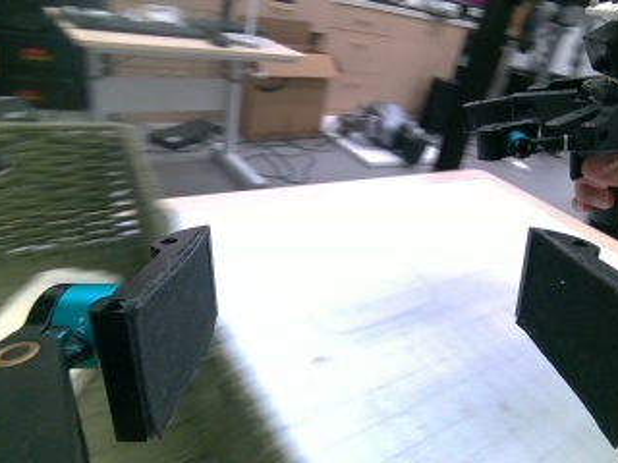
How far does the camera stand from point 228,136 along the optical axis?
209.7cm

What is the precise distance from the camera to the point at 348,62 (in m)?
2.926

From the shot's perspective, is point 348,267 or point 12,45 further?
point 12,45

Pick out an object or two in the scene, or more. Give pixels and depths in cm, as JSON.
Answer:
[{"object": "basket wall", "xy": [22, 193], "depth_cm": 34.5}]

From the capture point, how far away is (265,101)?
247.2 centimetres

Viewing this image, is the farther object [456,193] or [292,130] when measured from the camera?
[292,130]

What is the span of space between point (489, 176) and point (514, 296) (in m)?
0.381

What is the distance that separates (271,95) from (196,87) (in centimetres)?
64.1

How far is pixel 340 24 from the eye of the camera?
274.9cm

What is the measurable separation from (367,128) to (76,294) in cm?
280.7

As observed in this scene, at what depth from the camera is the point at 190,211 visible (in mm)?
493

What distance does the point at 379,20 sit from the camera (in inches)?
113.28

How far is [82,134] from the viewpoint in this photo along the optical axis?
0.345 metres

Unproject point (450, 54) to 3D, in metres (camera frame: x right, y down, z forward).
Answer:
(1.145, -1.427, 3.323)

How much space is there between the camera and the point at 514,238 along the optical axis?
56.2 centimetres

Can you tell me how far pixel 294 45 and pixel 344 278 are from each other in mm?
2485

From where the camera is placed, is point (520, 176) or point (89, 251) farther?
point (520, 176)

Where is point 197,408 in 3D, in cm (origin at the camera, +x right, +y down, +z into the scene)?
(-7.0, 11.2, 26.7)
